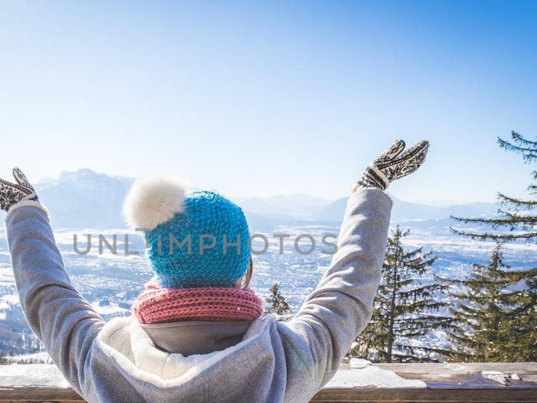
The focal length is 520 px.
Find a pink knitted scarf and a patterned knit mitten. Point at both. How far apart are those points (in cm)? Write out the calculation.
Pink knitted scarf: at (195, 304), depth ~ 88.5 cm
Patterned knit mitten: at (392, 165), depth ~ 108.5 cm
Difference across the image ~ 48.3 cm
Depth difference = 108.5 - 88.5 = 20.0 cm
Distance = sqrt(difference across the image**2 + depth difference**2) = sqrt(48.3**2 + 20.0**2) = 52.3 cm
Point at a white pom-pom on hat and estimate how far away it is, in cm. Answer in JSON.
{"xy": [153, 202], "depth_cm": 90.6}
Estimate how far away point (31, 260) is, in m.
1.037
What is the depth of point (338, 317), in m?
0.957
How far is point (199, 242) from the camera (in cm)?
89.3
